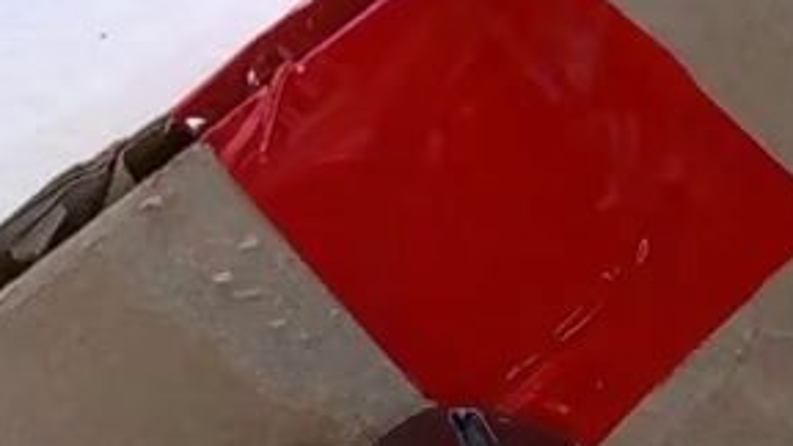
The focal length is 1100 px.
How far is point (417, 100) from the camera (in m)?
0.115
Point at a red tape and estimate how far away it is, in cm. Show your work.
Location: (513, 180)
Edge pixels: (359, 21), (681, 360)
Size in the image = √((681 - 359)² + (360 - 21)²) = 468 px
Real size ≈ 5.0 cm
Depth = focal length × real size / size in the image = 1100 × 5.0 / 468 = 11.8 cm
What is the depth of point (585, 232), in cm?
11.2
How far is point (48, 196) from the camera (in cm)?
11.2
